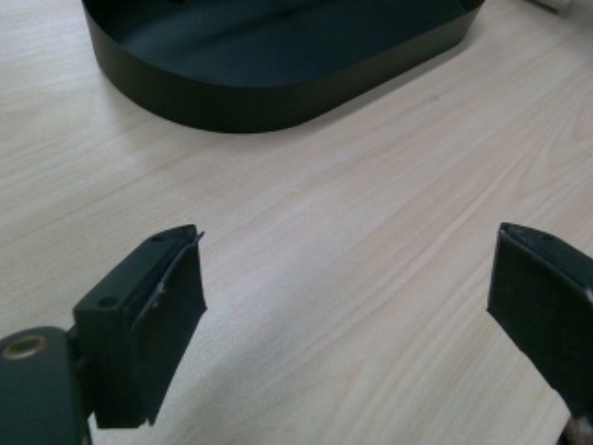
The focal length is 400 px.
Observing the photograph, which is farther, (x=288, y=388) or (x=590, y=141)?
(x=590, y=141)

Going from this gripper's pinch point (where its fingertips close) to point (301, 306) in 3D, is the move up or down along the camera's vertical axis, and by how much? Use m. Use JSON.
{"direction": "down", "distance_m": 0.026}

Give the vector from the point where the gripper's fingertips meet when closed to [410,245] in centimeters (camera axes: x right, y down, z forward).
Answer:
(4.1, 0.3, 7.4)

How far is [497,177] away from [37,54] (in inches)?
10.02

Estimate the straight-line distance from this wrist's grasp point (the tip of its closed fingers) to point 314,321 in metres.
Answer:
0.056

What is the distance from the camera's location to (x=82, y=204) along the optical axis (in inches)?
6.64

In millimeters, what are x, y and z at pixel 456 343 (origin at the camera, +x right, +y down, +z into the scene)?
(66, 50, 164)

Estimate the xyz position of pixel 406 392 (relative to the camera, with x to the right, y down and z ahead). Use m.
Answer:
(0.042, 0.064, 0.150)

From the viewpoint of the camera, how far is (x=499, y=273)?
9.3 centimetres

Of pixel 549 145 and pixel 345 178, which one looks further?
pixel 549 145

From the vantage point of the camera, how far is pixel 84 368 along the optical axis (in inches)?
2.61

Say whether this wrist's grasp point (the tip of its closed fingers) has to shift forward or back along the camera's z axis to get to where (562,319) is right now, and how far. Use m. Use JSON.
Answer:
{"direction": "back", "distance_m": 0.040}

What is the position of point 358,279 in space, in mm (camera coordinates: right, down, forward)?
(27, 24, 173)

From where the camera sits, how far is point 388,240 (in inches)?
7.35

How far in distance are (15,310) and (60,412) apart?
0.114 metres

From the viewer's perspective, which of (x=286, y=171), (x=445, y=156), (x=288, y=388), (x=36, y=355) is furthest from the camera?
(x=445, y=156)

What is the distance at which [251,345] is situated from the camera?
5.90 inches

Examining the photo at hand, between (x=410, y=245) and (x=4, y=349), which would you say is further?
(x=410, y=245)

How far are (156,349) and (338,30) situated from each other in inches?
10.04

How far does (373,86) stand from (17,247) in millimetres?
199

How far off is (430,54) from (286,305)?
0.207m

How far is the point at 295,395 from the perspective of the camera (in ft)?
0.470

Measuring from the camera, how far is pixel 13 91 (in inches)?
7.61

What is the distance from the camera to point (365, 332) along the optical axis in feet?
0.527

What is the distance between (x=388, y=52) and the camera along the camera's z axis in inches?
8.90

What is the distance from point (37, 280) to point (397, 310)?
139 millimetres

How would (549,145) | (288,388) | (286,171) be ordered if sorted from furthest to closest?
(549,145)
(286,171)
(288,388)
